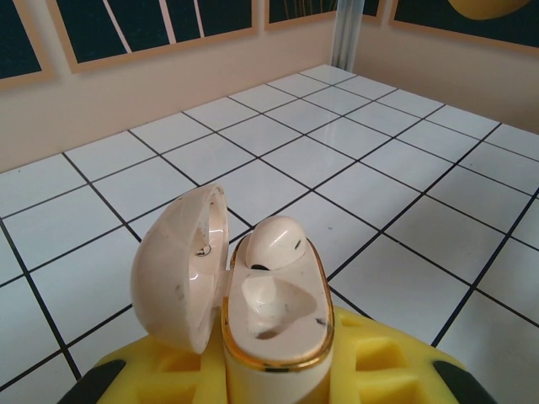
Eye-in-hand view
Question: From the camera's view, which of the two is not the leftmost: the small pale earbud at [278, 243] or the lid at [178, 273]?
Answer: The small pale earbud.

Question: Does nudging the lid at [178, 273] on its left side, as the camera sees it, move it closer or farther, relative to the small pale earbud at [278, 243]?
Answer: Closer.

